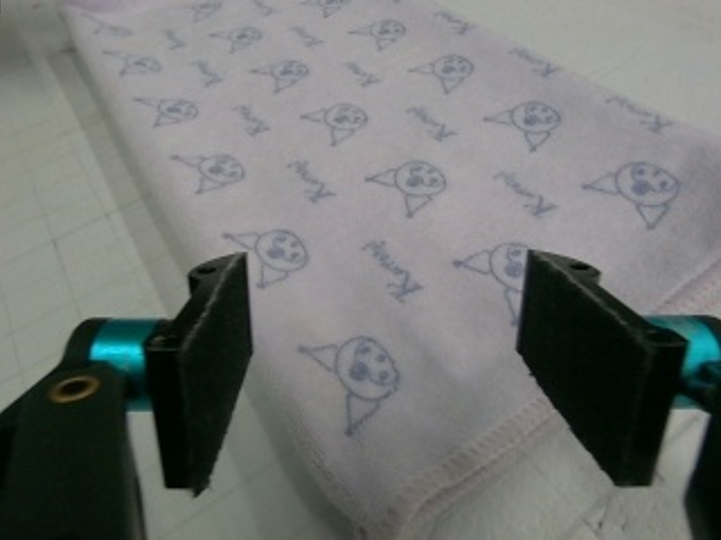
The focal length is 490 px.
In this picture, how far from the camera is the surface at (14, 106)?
It's roughly 26.6 cm from the lens.
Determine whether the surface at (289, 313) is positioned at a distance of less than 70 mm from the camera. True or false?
False.
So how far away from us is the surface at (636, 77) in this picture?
That's 23.6 cm.
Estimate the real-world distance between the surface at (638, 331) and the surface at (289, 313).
About 11.1 cm, straight-line.
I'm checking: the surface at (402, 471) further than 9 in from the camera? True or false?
False.
